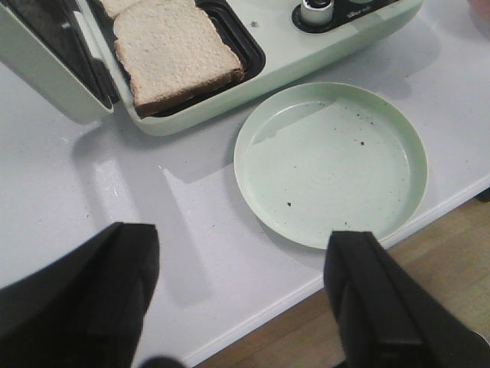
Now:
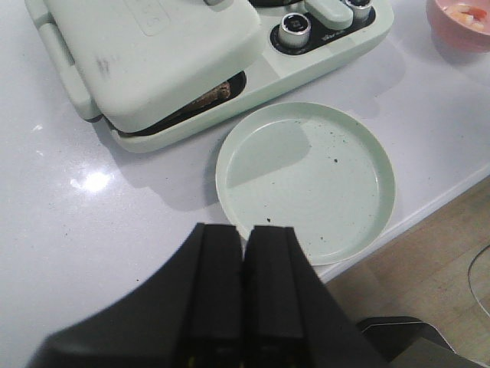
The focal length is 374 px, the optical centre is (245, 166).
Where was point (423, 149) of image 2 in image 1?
[461, 131]
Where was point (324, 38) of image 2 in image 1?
[349, 15]
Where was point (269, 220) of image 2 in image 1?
[289, 204]
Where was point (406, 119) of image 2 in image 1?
[442, 100]
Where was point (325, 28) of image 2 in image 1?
[349, 3]
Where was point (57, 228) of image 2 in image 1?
[78, 210]
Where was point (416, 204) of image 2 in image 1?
[452, 188]
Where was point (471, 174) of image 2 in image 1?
out of view
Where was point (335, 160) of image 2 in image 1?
[362, 143]
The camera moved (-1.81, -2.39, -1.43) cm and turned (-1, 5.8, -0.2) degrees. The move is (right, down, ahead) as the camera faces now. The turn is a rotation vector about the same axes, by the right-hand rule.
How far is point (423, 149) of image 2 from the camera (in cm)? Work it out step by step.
In image 1: (461, 131)
Lens distortion: small
Without the rotation = (461, 131) rotated by (1, -5.8, 0.2) degrees = (414, 127)
Shift in y = 127 - 149 = -22 px
Pixels from centre = 127 - 166 = -39 px
Depth = (focal length · move down - pixels from centre · move ahead) / shift = (374 · (-2.39) - (-39) · (-1.43)) / (-22) = (-893.86 - 55.77) / (-22) = -949.63 / (-22) = 43.2 cm
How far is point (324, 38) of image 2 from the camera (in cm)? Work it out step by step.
In image 1: (349, 15)
Lens distortion: small
Without the rotation = (349, 15) rotated by (1, -5.8, 0.2) degrees = (310, 11)
Shift in y = 11 - 38 = -27 px
Pixels from centre = 11 - 166 = -155 px
Depth = (focal length · move down - pixels from centre · move ahead) / shift = (374 · (-2.39) - (-155) · (-1.43)) / (-27) = (-893.86 - 221.65) / (-27) = -1115.51 / (-27) = 41.3 cm
